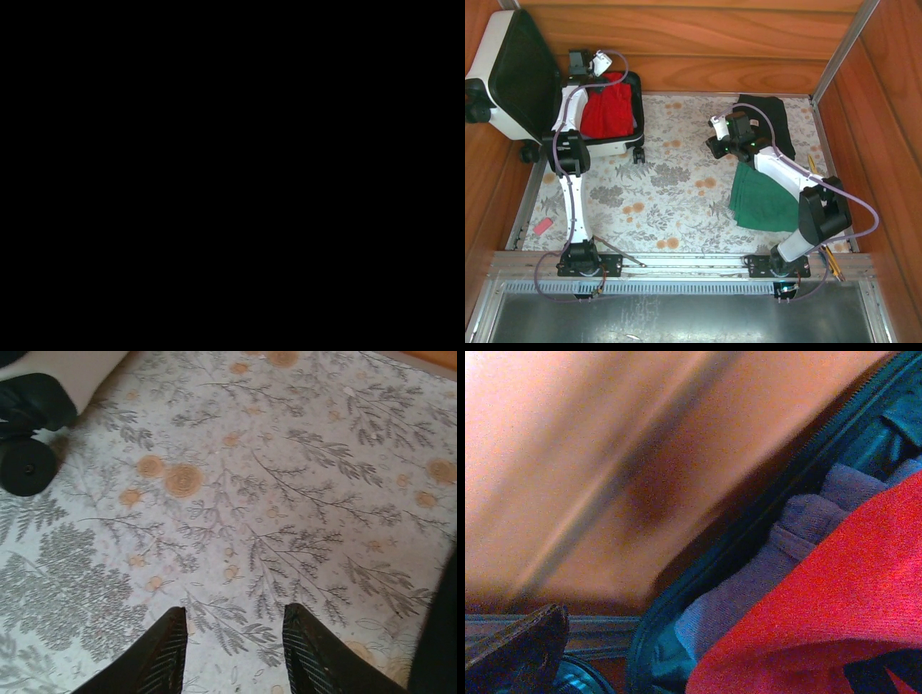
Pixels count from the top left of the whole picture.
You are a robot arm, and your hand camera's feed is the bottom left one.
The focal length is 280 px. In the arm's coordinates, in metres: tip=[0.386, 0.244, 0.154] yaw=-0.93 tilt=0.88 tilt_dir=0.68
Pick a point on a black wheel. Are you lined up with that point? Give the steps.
Black wheel: pixel (25, 465)
Going straight down, the gripper lands at: (243, 634)
Error right in the picture: about -0.200 m
Error up in the picture: about 0.147 m
Picture right, in the arm's axes = (cos(yaw), sin(yaw)) = (cos(-0.93), sin(-0.93)) = (0.598, -0.802)
Picture up, in the arm's axes = (-sin(yaw), cos(yaw)) = (0.802, 0.598)
Move = error right * picture right + error up * picture up = -0.200 * (0.598, -0.802) + 0.147 * (0.802, 0.598) = (-0.002, 0.248) m
Goal = tip + move = (0.386, 0.244) + (-0.002, 0.248) = (0.384, 0.492) m
Length of the move = sqrt((-0.002)^2 + 0.248^2) = 0.248 m
Lined up (within 0.02 m)? 0.248 >= 0.02, so no
